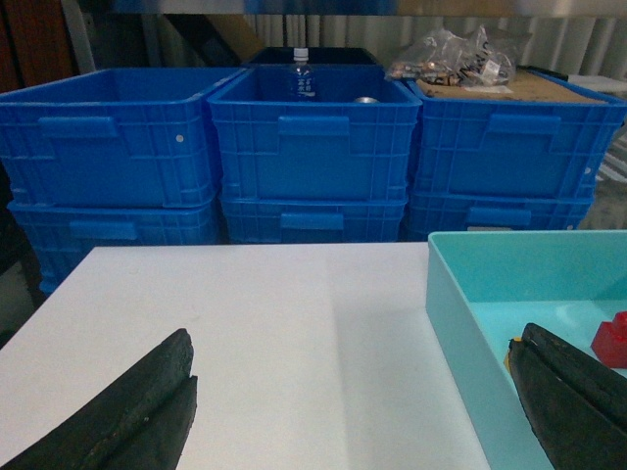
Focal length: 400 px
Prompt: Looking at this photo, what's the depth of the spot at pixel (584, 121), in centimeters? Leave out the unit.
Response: 60.2

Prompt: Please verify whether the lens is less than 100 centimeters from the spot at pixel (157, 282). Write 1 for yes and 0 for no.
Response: 1

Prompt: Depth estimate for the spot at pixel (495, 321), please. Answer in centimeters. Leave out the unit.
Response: 46.3

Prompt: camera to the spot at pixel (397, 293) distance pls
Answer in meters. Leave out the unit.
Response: 0.517

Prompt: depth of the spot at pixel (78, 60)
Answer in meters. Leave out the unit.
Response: 0.843

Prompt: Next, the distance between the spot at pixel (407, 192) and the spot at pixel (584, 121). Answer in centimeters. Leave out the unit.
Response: 28.4

